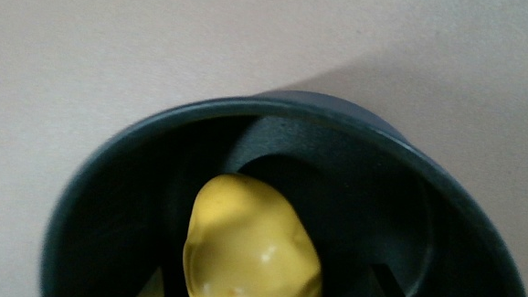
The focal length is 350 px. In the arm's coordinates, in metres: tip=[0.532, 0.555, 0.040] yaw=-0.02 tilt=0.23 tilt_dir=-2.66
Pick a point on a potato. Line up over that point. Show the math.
Potato: pixel (252, 266)
Where the gripper would land: (266, 271)
Error right in the picture ≈ -0.003 m
Error up in the picture ≈ 0.010 m
Picture right, in the arm's axes = (cos(yaw), sin(yaw)) = (cos(-0.02), sin(-0.02)) = (1.000, -0.020)
Picture up, in the arm's axes = (-sin(yaw), cos(yaw)) = (0.020, 1.000)
Move = error right × picture right + error up × picture up = -0.003 × (1.000, -0.020) + 0.010 × (0.020, 1.000) = (-0.003, 0.010) m
Target = tip + move = (0.532, 0.555) + (-0.003, 0.010) = (0.529, 0.565) m
Length of the move = √((-0.003)² + 0.010²) = 0.010 m
Lined up before the move (within 0.02 m)? 0.010 < 0.02, so yes
